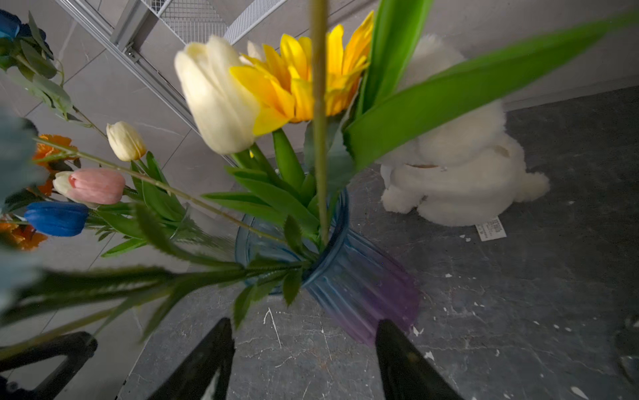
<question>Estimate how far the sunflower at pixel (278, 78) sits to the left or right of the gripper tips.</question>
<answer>0.014 m left.</answer>
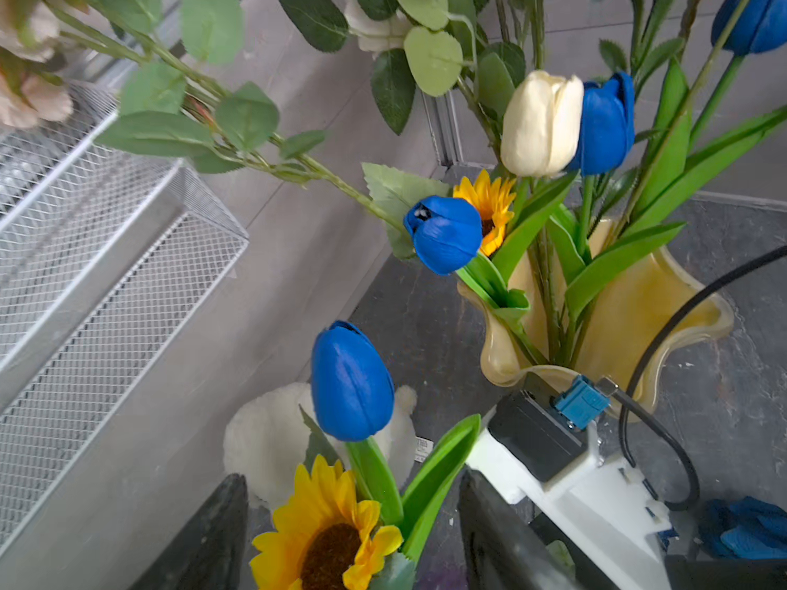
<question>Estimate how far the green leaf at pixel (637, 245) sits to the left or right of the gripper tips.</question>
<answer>0.165 m right.</answer>
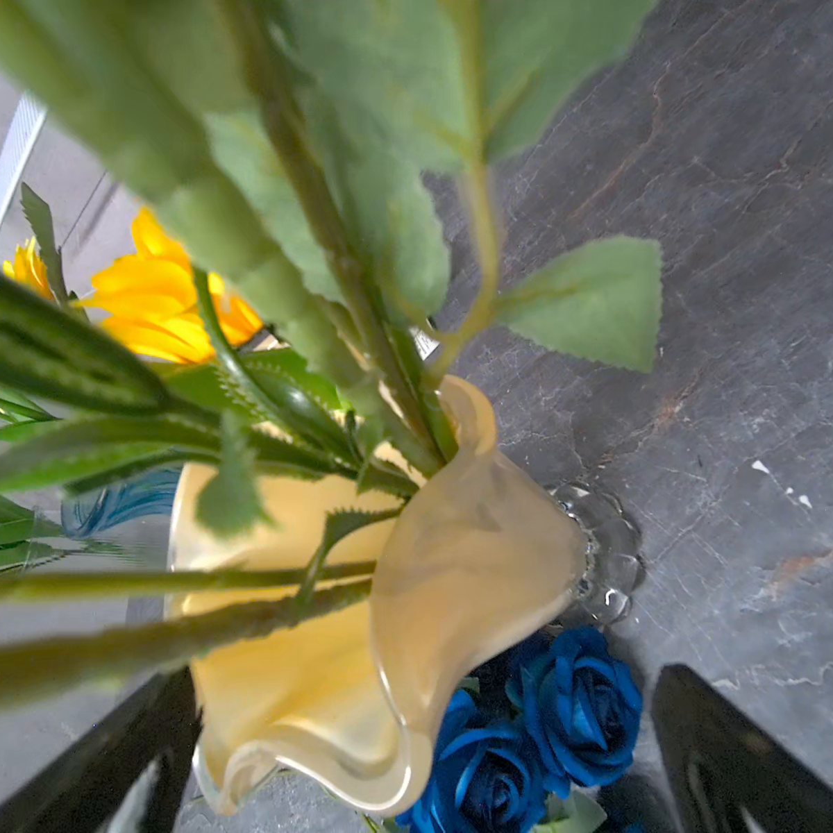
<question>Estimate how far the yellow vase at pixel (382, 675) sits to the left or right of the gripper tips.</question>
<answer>0.012 m left.</answer>
